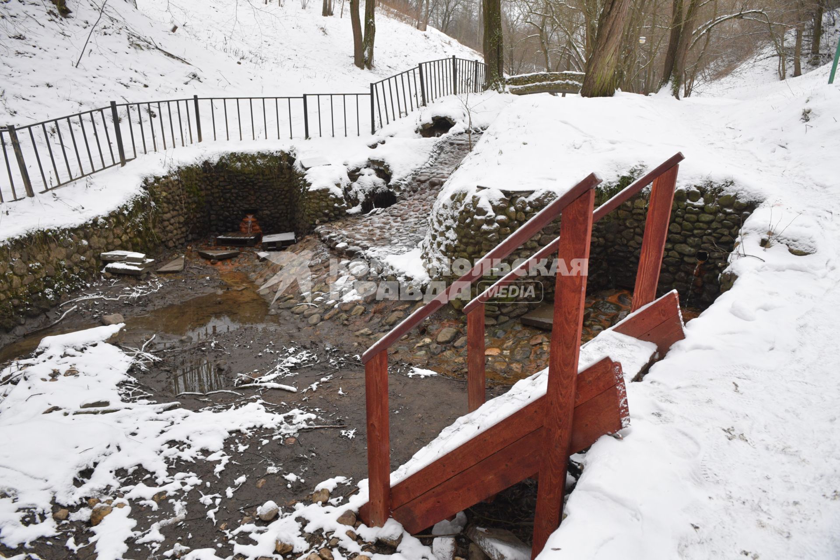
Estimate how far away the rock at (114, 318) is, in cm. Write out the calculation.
Endpoints: (101, 321), (123, 317)
Physical size ≈ 29.9 cm
Size in the image = sqrt((123 - 101)^2 + (321 - 317)^2) = 22 px
Focal length ≈ 460 px
Depth = focal length * physical size / size in the image = 460 * 29.9 / 22 = 625.2 cm
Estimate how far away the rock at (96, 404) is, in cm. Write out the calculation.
Endpoints: (80, 405), (110, 403)
Physical size ≈ 27.3 cm
Size in the image = sqrt((110 - 80)^2 + (405 - 403)^2) = 30 px
Depth = focal length * physical size / size in the image = 460 * 27.3 / 30 = 418.6 cm
